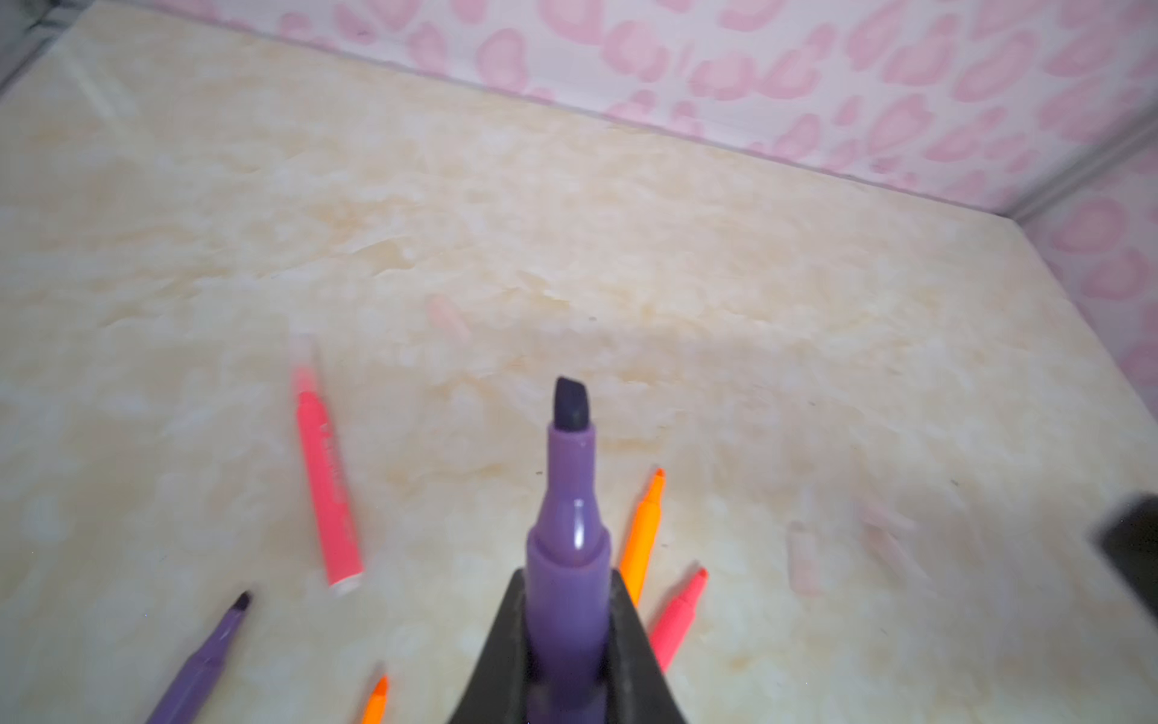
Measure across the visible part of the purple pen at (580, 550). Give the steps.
True size ≈ 1.4 cm
Edges: (527, 550), (610, 551)
Apparent size = √((610 − 527)² + (551 − 550)²) = 83 px
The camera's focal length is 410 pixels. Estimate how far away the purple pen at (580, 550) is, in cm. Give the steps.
Distance from the camera = focal length × true size / apparent size = 410 × 1.4 / 83 = 6.9 cm
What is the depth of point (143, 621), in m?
0.185
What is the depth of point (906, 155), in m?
0.553
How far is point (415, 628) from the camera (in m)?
0.209
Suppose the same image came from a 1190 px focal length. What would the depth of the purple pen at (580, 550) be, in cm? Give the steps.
Distance from the camera = focal length × true size / apparent size = 1190 × 1.4 / 83 = 20.1 cm
